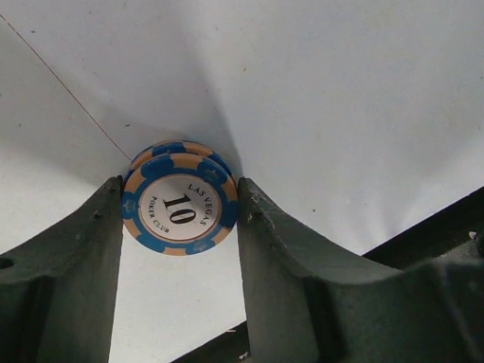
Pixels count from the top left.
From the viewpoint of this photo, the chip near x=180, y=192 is 134 mm away.
